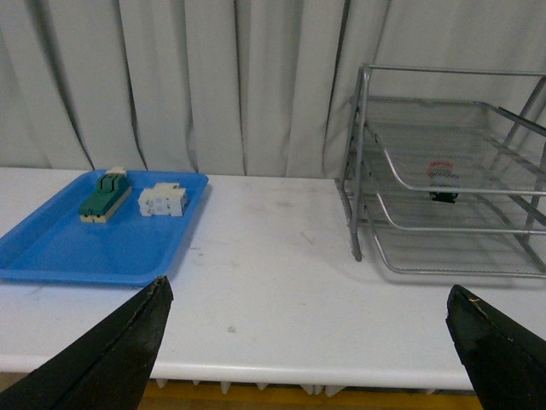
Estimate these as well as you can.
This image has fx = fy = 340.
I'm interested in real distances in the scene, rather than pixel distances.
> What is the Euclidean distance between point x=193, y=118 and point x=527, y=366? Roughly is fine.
673 mm
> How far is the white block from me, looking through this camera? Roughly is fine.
589 mm
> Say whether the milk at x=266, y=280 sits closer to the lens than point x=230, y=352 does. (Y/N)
not found
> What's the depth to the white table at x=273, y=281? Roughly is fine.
478 mm
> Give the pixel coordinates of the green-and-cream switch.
x=105, y=196
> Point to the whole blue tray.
x=95, y=231
